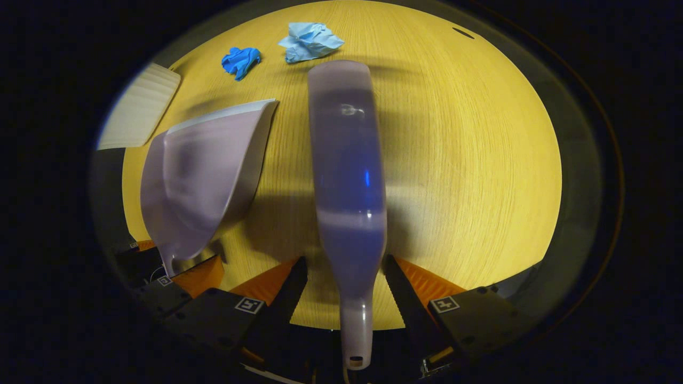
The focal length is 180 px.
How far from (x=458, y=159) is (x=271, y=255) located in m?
0.199

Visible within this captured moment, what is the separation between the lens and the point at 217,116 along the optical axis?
136 mm

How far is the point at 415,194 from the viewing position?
5.01 inches

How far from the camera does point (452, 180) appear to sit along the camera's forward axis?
4.80 inches

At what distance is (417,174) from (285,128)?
11.9 centimetres

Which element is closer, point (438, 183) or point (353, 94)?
point (353, 94)

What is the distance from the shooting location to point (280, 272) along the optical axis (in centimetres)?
11.7

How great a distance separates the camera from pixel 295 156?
0.136 metres

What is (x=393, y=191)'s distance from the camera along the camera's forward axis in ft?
0.425

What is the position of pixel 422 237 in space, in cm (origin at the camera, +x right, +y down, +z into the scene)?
(6.8, 4.0, 13.0)

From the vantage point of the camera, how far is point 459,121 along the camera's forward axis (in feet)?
0.376

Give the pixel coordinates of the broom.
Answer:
(347, 176)

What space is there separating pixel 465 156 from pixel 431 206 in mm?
60

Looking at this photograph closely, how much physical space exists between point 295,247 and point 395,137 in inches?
5.43

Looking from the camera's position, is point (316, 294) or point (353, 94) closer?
point (353, 94)

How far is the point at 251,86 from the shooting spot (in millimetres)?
131

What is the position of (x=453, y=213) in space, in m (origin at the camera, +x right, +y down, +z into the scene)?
(0.096, 0.017, 0.125)
